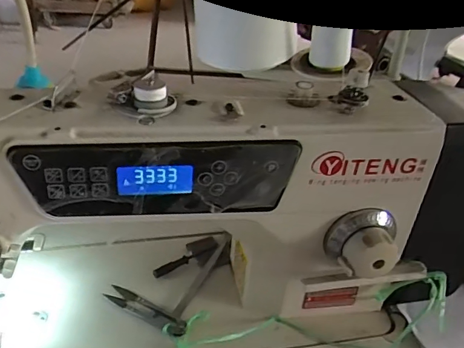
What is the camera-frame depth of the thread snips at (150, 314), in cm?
47.2
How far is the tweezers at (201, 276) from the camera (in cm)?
51.6
